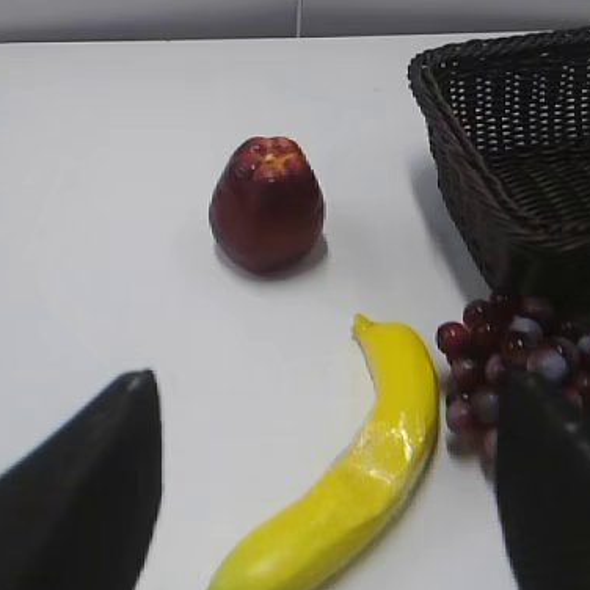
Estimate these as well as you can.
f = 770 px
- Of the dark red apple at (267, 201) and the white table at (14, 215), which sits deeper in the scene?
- In terms of distance to the camera, between the dark red apple at (267, 201) and the white table at (14, 215) the larger belongs to the white table.
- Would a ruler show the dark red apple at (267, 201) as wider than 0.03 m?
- Yes
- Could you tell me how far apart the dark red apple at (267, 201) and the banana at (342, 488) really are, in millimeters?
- From the dark red apple at (267, 201) to the banana at (342, 488) it is 172 mm.
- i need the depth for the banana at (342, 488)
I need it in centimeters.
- In this image, the depth of the banana at (342, 488) is roughly 36.5 cm.
